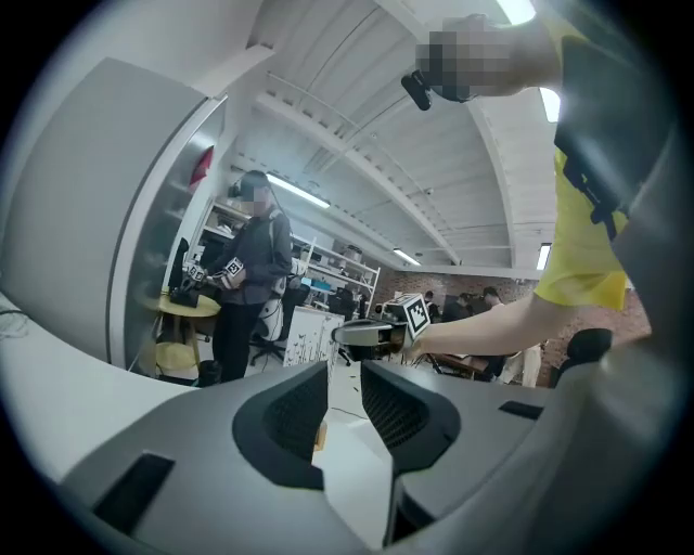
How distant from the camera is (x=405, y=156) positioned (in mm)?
1713

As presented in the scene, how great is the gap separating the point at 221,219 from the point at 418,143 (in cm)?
310.7

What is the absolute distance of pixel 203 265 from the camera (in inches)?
82.34

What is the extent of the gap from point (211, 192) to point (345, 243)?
124.93 inches

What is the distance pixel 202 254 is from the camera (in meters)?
1.963

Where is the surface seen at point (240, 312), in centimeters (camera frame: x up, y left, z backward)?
(-21.5, 65.8, -89.8)

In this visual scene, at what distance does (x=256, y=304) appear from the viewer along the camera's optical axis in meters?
0.941

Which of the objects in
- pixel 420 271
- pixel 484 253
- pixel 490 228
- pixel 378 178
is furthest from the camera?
pixel 420 271

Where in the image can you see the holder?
(321, 436)

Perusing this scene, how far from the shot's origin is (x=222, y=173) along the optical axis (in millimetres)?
2145

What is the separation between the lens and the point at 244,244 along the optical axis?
932mm

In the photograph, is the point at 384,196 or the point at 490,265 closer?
the point at 384,196

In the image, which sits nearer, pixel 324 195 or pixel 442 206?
pixel 442 206

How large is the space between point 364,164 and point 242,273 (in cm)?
203.2

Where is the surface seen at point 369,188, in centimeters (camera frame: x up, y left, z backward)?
(153.6, -37.9, -257.9)

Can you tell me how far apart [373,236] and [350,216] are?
2.784 ft

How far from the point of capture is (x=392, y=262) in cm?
493.3

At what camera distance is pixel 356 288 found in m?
4.271
